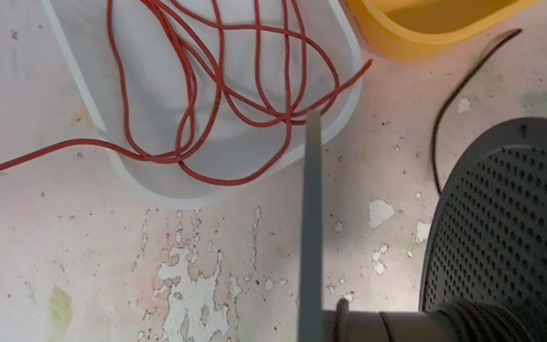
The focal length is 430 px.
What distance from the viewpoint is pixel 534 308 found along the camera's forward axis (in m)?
0.109

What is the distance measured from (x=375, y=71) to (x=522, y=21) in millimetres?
121

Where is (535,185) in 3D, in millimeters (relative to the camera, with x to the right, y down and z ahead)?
(71, 4, 111)

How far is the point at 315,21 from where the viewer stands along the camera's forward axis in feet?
0.990

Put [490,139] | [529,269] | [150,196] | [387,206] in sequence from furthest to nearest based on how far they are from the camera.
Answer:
[387,206], [150,196], [490,139], [529,269]

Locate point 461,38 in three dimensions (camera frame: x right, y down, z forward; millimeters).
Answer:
(116, -76, 259)

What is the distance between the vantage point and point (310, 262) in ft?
0.266

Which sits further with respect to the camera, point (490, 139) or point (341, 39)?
point (341, 39)

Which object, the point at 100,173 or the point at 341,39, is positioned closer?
the point at 341,39

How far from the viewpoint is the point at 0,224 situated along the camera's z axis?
0.335 meters

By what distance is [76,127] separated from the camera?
34.0cm

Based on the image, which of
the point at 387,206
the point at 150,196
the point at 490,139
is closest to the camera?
the point at 490,139

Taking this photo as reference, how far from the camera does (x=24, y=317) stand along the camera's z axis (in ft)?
1.066

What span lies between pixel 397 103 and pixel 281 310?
167 mm

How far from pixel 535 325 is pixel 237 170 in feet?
0.747

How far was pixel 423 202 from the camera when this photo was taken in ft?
1.024

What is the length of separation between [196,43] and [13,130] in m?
0.152

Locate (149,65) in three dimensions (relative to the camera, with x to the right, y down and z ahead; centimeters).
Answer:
(-9.4, -7.4, 33.7)

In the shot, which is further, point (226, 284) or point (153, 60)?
point (153, 60)

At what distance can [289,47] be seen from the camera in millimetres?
315

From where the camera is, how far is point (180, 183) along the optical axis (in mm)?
270

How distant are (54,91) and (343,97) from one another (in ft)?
0.739

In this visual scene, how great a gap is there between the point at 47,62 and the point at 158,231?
15.2 cm
